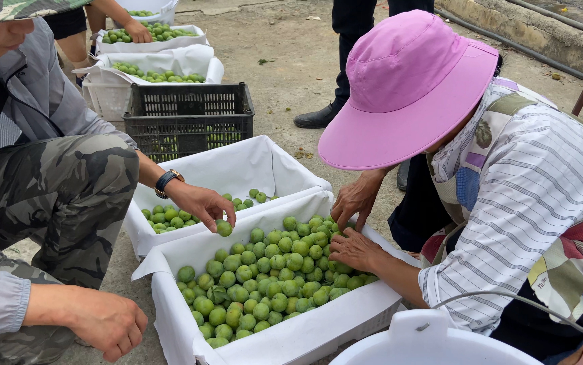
Input: whats closer to the camera the pink bucket hat near 405,90 or the white plastic basket near 107,99
Output: the pink bucket hat
Input: Range to the black leather shoe near 316,118?
Output: 8.0 ft
Input: Tell me the distance from the viewpoint to the black plastic crate near 187,118.
Output: 6.3 ft
Input: How far does the black plastic crate near 187,118 sit from the white plastic basket near 107,99?
Output: 2.0 ft
